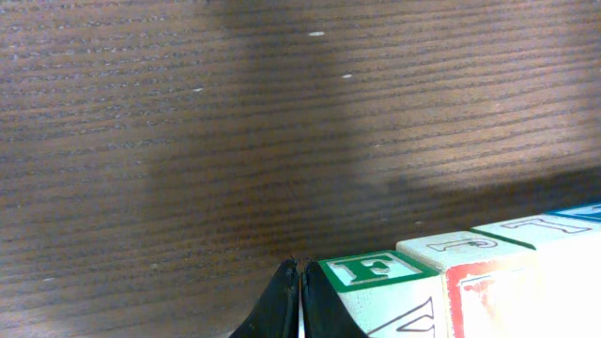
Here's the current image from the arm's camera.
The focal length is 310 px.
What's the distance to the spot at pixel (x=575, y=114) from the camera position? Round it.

around 12 cm

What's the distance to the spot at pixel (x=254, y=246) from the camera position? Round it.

around 10 cm

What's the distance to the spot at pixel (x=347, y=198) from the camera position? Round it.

around 10 cm

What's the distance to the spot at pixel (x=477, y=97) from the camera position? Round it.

around 11 cm

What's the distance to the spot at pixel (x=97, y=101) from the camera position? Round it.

around 9 cm

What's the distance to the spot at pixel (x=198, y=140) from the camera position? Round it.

around 10 cm

